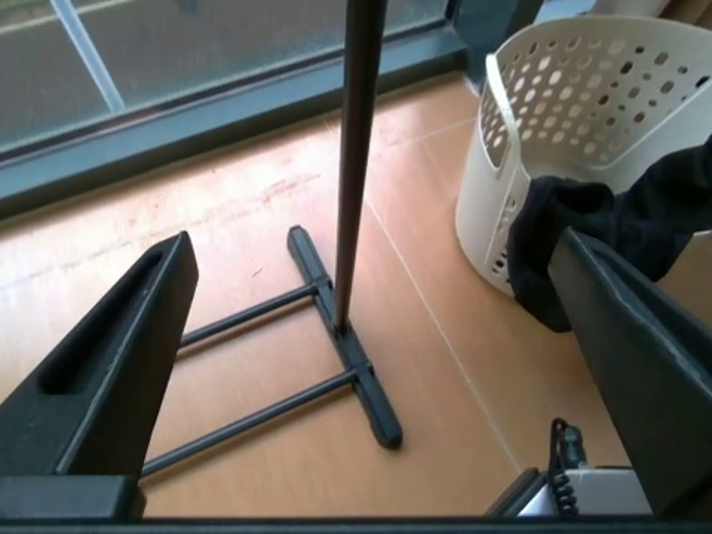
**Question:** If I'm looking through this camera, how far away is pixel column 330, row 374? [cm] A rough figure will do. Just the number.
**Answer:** 78

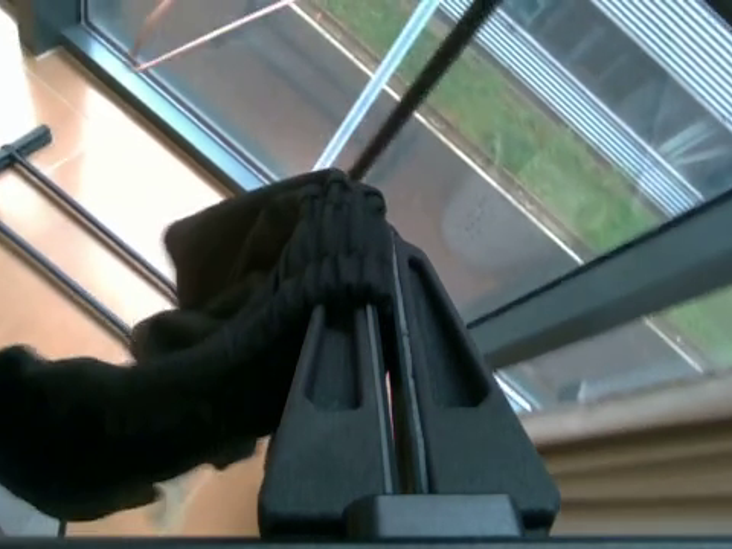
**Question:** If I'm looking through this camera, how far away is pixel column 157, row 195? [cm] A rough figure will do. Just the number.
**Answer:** 136

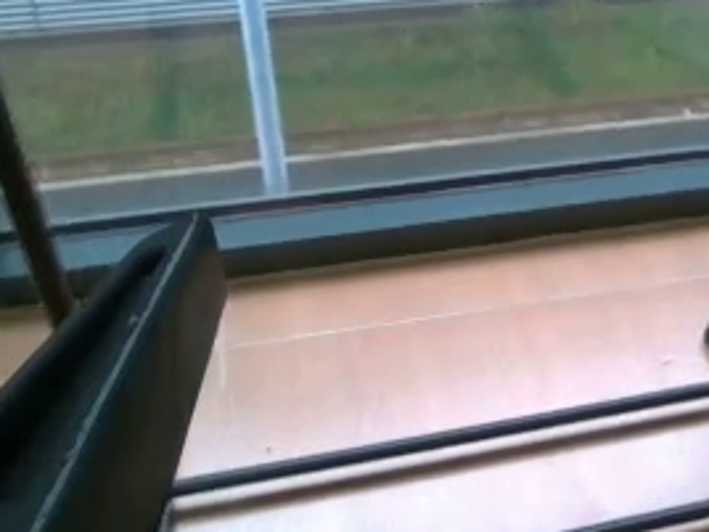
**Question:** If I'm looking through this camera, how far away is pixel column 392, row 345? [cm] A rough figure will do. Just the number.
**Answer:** 117

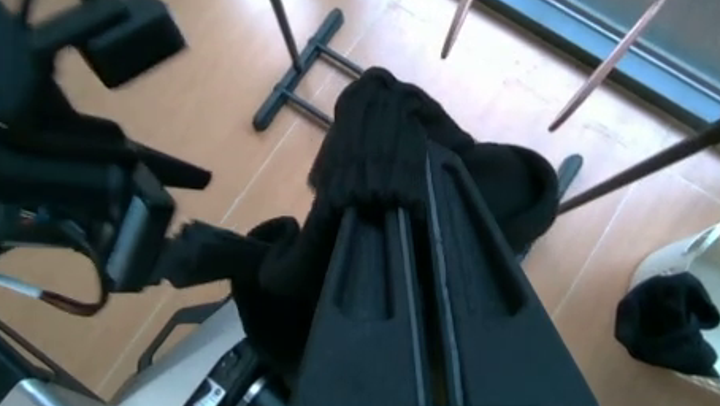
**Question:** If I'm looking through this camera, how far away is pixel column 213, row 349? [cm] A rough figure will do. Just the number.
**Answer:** 104

